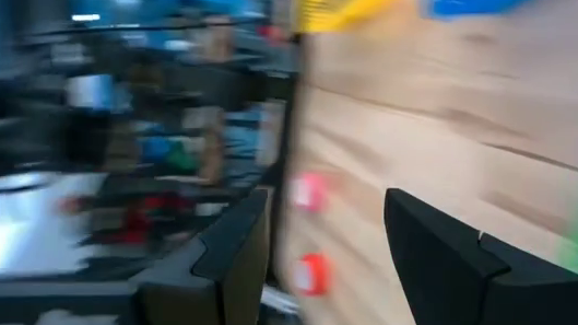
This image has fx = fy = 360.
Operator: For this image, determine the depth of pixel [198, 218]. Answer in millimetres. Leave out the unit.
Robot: 1829
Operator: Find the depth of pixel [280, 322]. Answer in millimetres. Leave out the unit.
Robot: 683
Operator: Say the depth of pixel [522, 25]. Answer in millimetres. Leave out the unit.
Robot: 251
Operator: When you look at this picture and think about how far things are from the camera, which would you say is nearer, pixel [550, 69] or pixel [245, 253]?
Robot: pixel [245, 253]
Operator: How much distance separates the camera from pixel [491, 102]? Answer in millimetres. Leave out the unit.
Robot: 275
